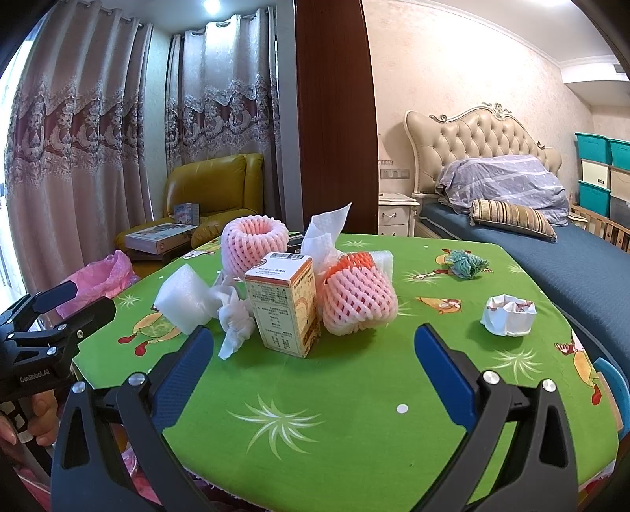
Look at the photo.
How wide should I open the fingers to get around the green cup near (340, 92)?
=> Green cup not found.
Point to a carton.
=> (281, 303)
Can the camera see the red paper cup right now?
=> No.
